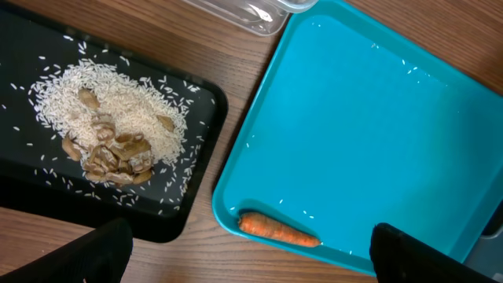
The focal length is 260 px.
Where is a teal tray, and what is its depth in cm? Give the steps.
Pixel: (367, 148)
Edge pixels: (327, 262), (423, 50)
Size in pixels = √((423 − 327)² + (262 − 50)²) = 233 px
True size ≈ 30.5 cm
Depth = focal length × true size ÷ size in pixels = 260 × 30.5 ÷ 233 = 34.0 cm
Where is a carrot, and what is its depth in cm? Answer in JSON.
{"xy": [257, 225], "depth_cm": 31.6}
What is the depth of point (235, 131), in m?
0.31
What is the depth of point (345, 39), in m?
0.30
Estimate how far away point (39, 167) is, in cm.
27.8
